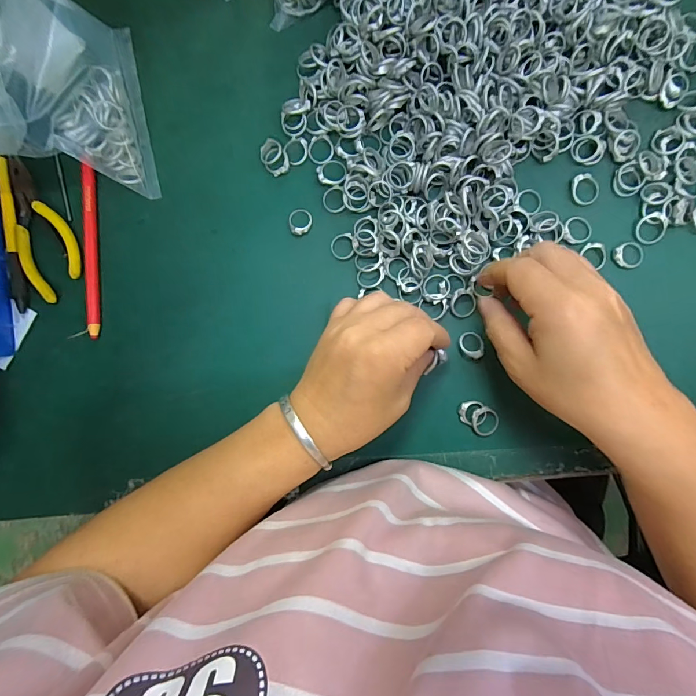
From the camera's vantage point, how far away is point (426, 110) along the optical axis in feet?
0.959

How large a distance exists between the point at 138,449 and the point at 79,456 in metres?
0.046

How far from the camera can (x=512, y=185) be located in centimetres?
29.5

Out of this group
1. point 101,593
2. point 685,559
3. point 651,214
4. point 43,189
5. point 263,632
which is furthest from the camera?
point 43,189

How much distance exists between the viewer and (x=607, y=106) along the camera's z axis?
289 mm

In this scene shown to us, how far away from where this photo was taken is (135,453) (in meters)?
0.314

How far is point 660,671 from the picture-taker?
14.9cm

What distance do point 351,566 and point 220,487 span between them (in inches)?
3.72

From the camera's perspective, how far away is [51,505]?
306mm

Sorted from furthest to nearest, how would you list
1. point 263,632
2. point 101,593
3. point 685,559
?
point 685,559
point 101,593
point 263,632

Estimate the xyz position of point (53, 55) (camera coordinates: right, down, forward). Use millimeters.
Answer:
(-193, -191, 252)

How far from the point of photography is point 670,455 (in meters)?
0.199

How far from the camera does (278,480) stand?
0.230m

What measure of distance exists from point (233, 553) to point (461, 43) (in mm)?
380

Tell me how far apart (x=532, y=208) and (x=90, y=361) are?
37.2cm

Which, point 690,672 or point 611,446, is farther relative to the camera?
point 611,446

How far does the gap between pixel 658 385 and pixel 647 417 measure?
0.020 meters

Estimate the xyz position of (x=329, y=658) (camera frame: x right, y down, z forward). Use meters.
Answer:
(-0.007, 0.119, 0.148)

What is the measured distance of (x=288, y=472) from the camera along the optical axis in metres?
0.231

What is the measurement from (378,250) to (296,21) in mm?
206

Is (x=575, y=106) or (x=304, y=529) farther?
(x=575, y=106)

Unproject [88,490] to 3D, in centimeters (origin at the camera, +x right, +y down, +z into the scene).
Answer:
(-20.8, 11.4, 30.8)
